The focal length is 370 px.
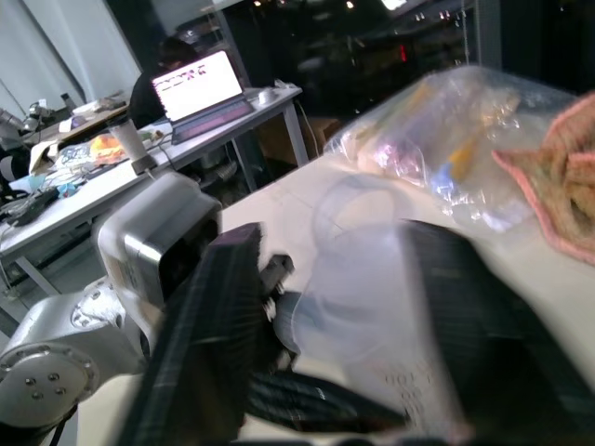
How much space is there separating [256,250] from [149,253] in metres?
0.055

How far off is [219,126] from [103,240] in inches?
55.20

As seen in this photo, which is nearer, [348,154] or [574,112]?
[574,112]

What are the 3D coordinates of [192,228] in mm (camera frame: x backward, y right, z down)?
(-138, -37, 2)

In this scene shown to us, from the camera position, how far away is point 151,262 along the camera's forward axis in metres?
0.127

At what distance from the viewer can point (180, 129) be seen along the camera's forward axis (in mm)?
1518

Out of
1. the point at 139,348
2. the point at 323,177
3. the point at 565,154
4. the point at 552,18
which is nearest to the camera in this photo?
the point at 139,348

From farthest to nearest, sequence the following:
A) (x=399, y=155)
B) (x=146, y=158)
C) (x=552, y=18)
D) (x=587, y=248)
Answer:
(x=146, y=158) → (x=552, y=18) → (x=399, y=155) → (x=587, y=248)

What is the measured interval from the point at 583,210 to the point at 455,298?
0.405 m

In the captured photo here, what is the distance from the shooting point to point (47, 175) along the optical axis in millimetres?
1483

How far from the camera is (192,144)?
4.464 ft

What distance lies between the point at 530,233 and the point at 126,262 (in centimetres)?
41.2

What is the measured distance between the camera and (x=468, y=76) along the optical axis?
630 millimetres

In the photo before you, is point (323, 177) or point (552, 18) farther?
point (552, 18)

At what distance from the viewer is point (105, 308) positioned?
0.205 meters

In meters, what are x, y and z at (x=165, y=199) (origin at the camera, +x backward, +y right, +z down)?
(-0.141, -0.049, -0.009)

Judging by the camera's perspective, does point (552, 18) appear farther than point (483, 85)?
Yes

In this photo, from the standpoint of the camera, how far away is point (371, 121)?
64.2cm

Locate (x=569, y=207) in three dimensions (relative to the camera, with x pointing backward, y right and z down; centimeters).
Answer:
(-38.2, 29.3, -1.5)

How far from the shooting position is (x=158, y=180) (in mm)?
148

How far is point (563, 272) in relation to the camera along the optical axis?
342 millimetres

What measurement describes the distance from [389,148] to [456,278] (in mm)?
496

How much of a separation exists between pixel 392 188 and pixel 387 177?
0.022 meters
